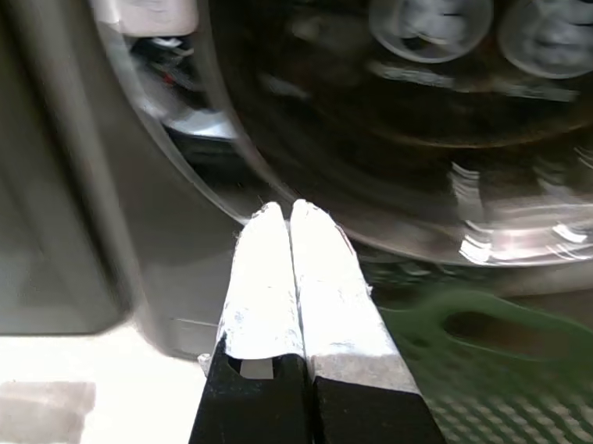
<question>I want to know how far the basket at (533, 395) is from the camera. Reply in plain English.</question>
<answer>Close to 19.9 inches.</answer>
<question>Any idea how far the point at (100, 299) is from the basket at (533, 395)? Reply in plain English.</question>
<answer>That's roughly 20.6 inches.</answer>
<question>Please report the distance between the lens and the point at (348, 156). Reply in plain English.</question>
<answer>The point at (348, 156) sits about 14.8 inches away.</answer>
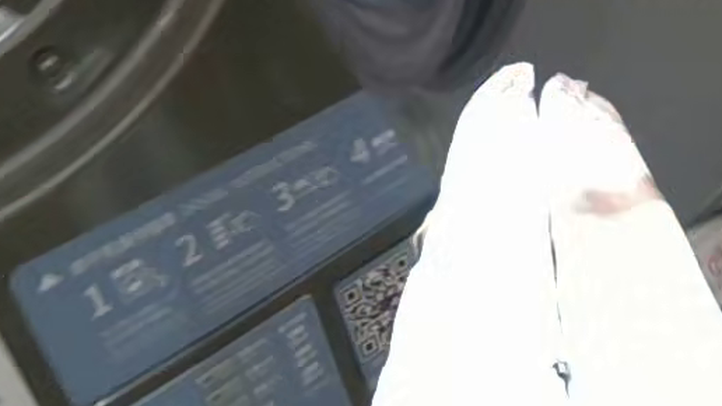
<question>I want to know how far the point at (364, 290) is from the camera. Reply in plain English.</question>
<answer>Close to 25.6 inches.</answer>
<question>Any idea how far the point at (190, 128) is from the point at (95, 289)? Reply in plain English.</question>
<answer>That's roughly 4.1 inches.</answer>
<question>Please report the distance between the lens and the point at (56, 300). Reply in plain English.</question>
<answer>The point at (56, 300) sits about 20.5 inches away.</answer>
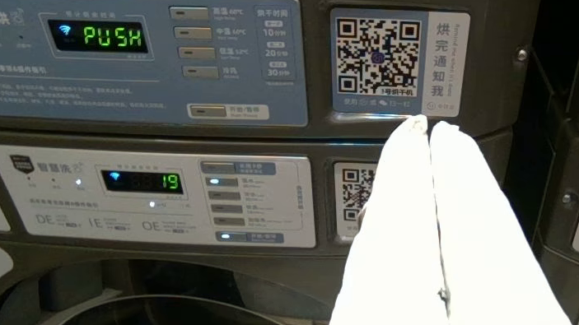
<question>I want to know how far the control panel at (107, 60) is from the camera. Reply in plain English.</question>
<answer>Close to 17.0 inches.</answer>
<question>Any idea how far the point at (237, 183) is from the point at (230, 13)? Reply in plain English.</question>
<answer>That's roughly 6.0 inches.</answer>
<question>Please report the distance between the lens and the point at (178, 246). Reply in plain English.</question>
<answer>The point at (178, 246) sits about 21.3 inches away.</answer>
